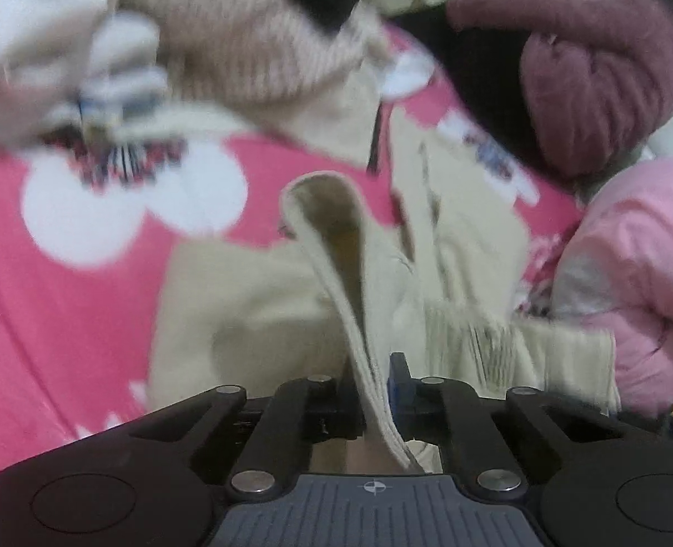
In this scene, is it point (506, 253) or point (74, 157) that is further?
point (506, 253)

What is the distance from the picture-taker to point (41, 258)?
0.673ft

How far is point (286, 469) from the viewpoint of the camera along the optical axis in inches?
2.62

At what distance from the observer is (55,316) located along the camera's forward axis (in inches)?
7.65

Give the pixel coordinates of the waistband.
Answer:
[331, 242]

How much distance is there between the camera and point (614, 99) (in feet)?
2.129

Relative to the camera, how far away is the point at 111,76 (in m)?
0.254

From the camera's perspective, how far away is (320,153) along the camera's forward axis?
1.345 feet

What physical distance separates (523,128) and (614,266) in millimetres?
487

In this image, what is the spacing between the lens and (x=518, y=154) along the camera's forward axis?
77.2 centimetres

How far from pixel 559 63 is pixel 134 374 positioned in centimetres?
86.1

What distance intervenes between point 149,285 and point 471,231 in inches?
13.21

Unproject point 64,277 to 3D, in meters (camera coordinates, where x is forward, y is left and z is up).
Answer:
(0.209, 0.164, -0.003)

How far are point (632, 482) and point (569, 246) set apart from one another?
1.487 feet

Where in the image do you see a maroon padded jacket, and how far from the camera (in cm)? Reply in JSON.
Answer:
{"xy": [597, 81], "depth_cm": 65.1}

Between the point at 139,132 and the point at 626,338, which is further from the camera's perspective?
the point at 626,338

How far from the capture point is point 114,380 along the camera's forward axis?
0.197 m

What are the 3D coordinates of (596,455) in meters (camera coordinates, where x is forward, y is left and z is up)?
(0.061, -0.048, -0.035)

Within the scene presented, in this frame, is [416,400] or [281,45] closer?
[416,400]

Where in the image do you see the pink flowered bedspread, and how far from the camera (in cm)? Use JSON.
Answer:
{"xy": [42, 287], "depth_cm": 19.8}
